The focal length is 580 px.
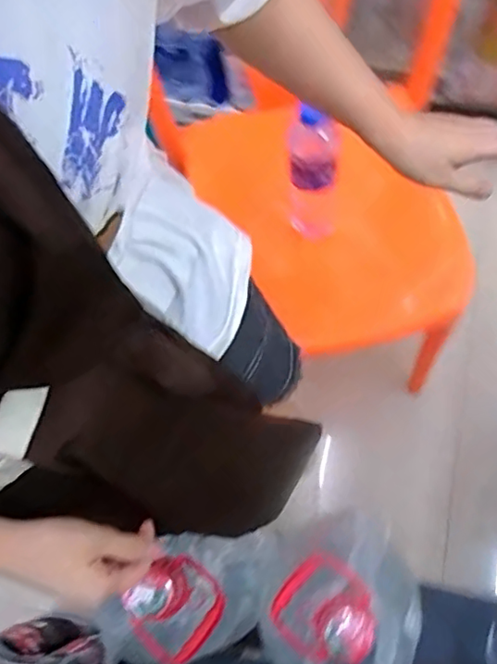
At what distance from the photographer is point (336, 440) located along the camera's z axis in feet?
3.819

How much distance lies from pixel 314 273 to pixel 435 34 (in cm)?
34.3

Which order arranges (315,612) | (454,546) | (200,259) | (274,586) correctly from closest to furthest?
(200,259)
(315,612)
(274,586)
(454,546)

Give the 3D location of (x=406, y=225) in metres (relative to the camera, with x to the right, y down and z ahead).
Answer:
(0.218, -0.144, 0.786)

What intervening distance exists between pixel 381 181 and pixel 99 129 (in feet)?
1.948

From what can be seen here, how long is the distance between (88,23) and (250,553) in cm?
69.1

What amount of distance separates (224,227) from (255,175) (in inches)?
15.62

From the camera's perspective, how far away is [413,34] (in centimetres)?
111.4

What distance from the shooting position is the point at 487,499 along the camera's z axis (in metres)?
1.073

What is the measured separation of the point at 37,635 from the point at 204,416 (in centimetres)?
72.3

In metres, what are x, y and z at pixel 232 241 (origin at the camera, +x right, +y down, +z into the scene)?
(-0.011, -0.069, 0.460)

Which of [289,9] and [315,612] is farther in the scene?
[315,612]

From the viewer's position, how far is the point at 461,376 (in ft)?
3.875

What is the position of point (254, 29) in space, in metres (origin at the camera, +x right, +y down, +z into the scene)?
(0.006, -0.206, 0.416)

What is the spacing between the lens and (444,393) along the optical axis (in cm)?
118.4

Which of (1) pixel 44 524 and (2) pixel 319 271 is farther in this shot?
(2) pixel 319 271

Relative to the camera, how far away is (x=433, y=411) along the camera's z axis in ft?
3.862

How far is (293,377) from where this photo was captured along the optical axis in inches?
22.91

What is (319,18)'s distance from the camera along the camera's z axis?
1.351 ft

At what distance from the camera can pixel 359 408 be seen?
120.4 cm

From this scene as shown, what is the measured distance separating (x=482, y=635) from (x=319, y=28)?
1.027m

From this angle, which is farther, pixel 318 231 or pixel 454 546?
pixel 454 546

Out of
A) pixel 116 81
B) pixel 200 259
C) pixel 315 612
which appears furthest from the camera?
pixel 315 612
